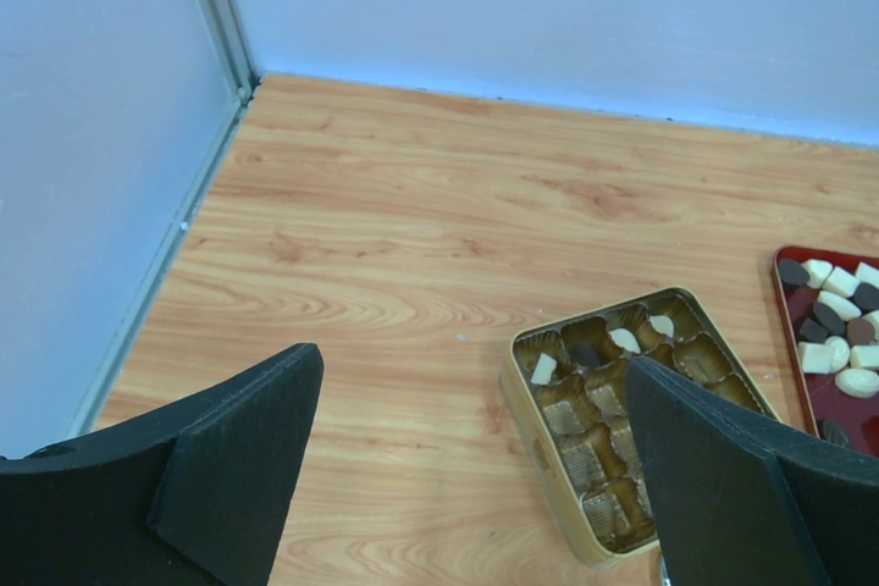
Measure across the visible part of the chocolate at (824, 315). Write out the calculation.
Physical size ≈ 3.9 cm
Opposite edges: (813, 305), (844, 333)
Size in pixels = √((844 - 813)² + (333 - 305)²) = 42 px
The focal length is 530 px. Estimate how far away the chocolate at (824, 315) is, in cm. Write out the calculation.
Depth = focal length · physical size / size in pixels = 530 · 3.9 / 42 = 49.2 cm
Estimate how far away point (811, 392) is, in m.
0.483
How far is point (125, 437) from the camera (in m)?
0.079
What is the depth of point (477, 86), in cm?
68.2
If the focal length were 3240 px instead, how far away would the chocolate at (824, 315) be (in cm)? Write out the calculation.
Depth = focal length · physical size / size in pixels = 3240 · 3.9 / 42 = 300.9 cm
